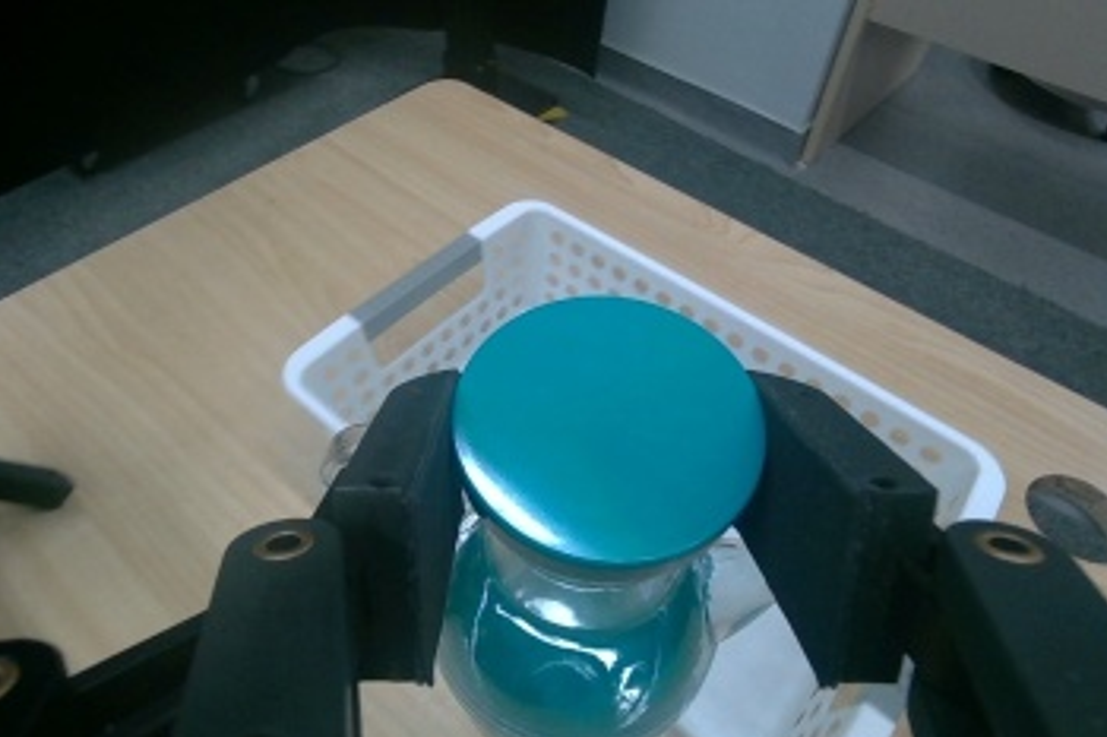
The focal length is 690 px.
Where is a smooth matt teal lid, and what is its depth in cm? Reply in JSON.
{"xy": [608, 419], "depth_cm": 8.6}
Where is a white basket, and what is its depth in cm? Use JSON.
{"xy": [529, 260], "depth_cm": 39.7}
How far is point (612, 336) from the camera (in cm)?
9.3
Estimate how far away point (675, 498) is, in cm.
8.0
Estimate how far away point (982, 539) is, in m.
0.065
